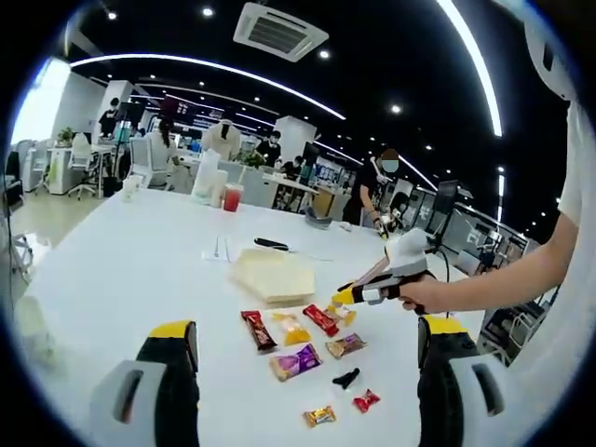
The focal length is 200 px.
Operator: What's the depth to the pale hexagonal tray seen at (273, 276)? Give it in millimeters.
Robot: 493 millimeters.
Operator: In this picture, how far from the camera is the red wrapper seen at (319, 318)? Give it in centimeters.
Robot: 38.0 centimeters.
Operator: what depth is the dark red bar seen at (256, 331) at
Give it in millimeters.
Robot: 293 millimeters.
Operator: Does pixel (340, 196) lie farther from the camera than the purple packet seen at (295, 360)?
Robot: Yes.
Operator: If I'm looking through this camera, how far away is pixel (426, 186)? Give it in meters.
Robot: 5.071 meters.
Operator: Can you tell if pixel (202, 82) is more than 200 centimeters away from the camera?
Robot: Yes.
